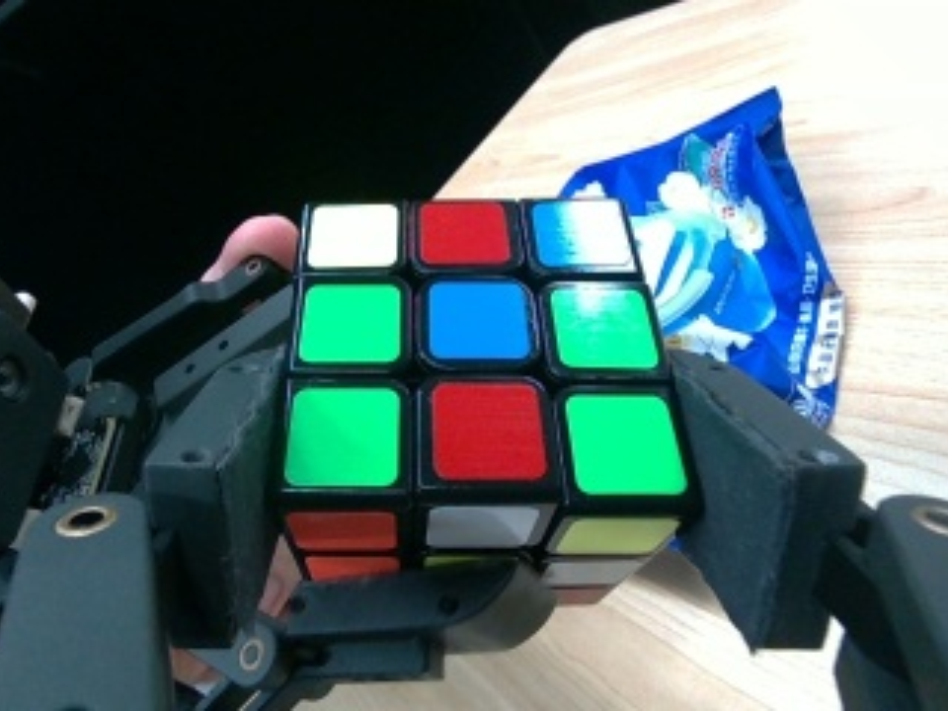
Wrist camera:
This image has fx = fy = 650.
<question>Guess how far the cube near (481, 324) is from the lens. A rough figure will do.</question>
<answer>Its depth is about 9 centimetres.</answer>
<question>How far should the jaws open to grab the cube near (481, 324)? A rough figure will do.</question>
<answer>I'd estimate 5 centimetres.</answer>
